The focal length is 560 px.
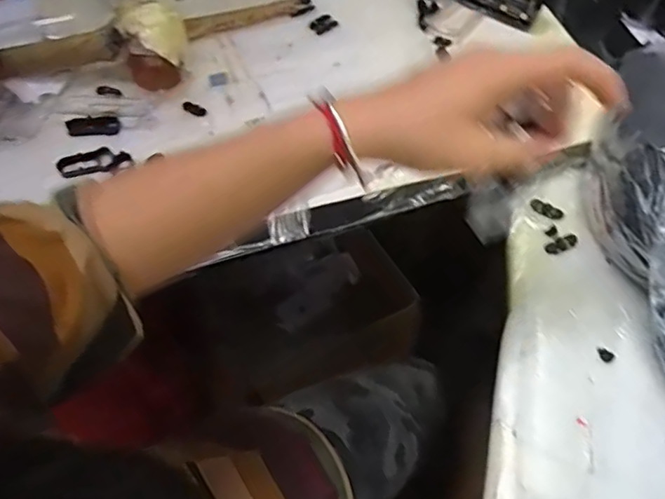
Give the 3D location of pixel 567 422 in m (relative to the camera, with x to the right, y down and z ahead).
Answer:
(0.167, 0.123, 0.394)

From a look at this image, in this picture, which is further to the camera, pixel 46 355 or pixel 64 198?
pixel 64 198

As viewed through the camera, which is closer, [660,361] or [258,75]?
[660,361]

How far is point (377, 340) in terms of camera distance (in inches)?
39.31

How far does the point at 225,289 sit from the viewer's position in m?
1.279

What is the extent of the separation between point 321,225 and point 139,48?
253 millimetres

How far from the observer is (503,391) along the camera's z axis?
0.409 meters

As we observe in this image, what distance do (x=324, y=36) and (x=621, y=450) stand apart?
497mm

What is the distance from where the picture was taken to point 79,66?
584 mm

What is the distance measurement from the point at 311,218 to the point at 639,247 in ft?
0.853

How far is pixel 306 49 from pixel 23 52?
0.959ft

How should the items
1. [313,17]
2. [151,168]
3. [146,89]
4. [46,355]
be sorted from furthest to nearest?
1. [313,17]
2. [146,89]
3. [151,168]
4. [46,355]

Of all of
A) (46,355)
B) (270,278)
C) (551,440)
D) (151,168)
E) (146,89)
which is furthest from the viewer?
(270,278)

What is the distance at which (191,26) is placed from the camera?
2.014ft

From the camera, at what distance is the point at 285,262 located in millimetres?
1278

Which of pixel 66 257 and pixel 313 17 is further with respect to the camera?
pixel 313 17

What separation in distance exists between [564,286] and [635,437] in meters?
0.121

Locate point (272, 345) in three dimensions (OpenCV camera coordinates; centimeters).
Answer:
(-13.2, 21.2, 122.1)

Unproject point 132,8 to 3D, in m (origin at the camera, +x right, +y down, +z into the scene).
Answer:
(-0.197, -0.238, 0.548)

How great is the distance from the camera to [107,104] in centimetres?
56.1

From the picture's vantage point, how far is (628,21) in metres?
0.627

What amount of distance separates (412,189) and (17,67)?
0.421 metres

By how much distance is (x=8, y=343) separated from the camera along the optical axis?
0.270 meters
